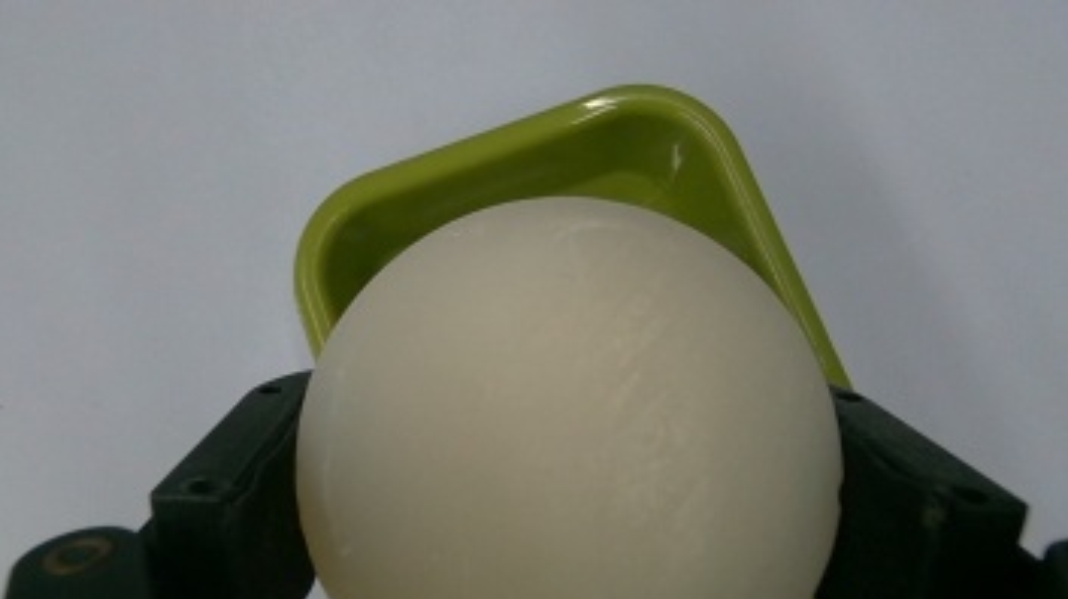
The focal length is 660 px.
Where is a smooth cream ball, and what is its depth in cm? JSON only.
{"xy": [570, 446], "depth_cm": 6.9}
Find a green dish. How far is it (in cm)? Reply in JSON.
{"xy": [633, 143], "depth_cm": 13.8}
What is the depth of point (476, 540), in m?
0.070
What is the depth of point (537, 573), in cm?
6.9
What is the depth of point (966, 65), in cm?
16.8
